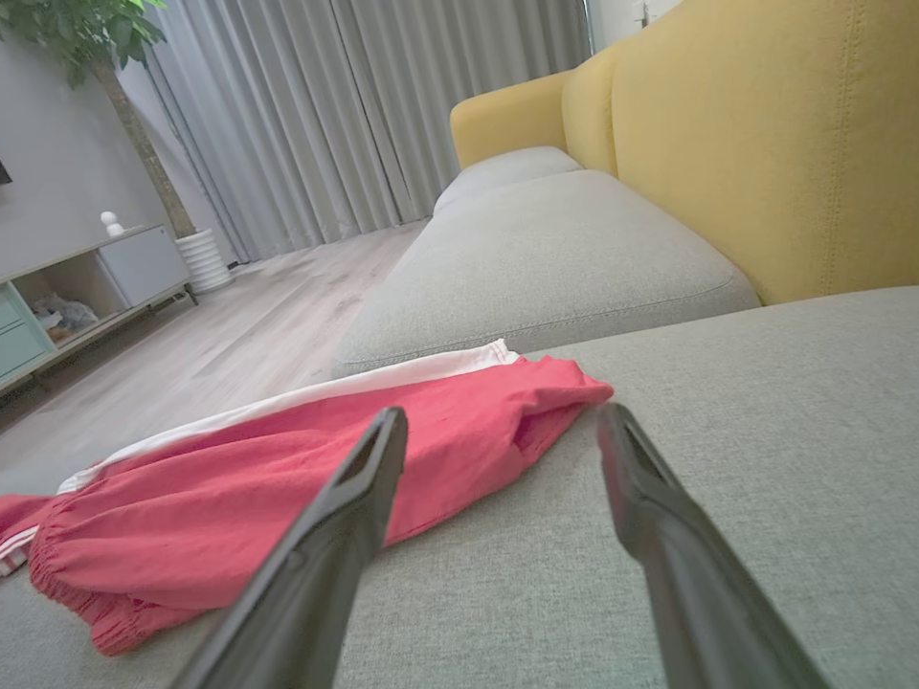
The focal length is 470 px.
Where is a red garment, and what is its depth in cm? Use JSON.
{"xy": [153, 544], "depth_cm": 21.1}
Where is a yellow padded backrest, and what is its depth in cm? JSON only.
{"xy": [863, 135], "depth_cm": 41.5}
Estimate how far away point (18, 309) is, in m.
1.791
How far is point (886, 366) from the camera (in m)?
0.274
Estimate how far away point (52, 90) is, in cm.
238.3
